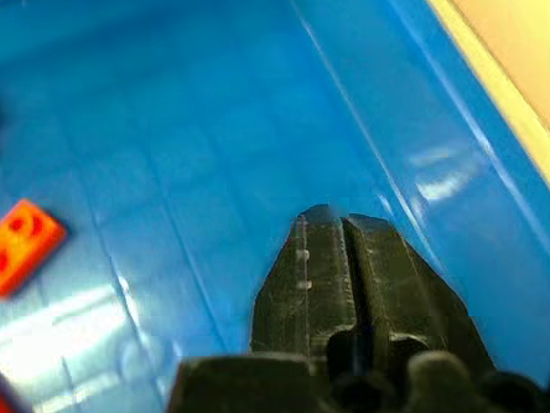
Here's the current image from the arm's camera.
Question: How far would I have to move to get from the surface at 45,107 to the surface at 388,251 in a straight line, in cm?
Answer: About 16.4 centimeters, straight-line.

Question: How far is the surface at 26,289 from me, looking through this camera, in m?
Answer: About 0.166 meters.

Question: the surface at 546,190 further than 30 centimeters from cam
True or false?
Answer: false

